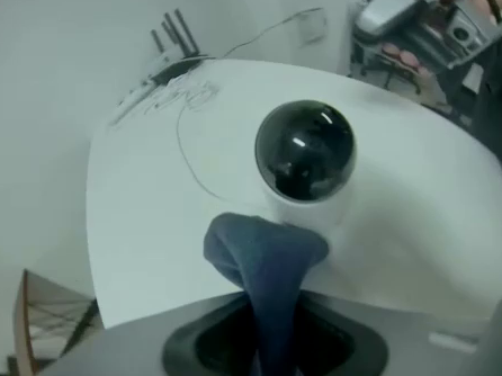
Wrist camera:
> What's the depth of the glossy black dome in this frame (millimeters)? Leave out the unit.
82
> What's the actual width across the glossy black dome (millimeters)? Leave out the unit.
54
